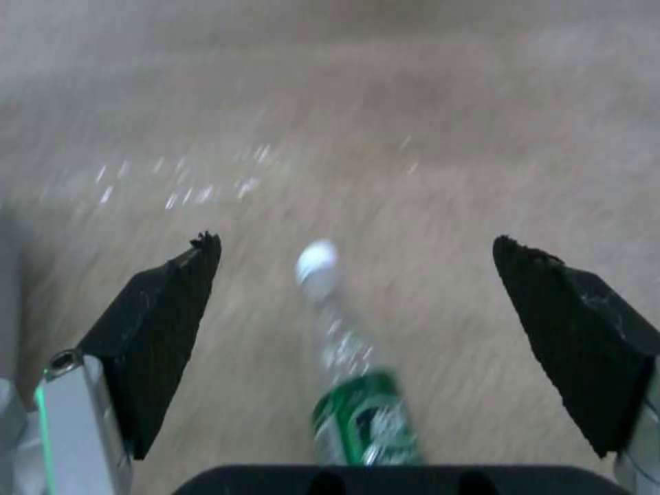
Seen from the camera, the spot at (472, 385) lies at a depth of twenty-six centimetres.
The photo places the spot at (332, 80) at a depth of forty-one centimetres.
The spot at (623, 40) sits forty-seven centimetres from the camera.
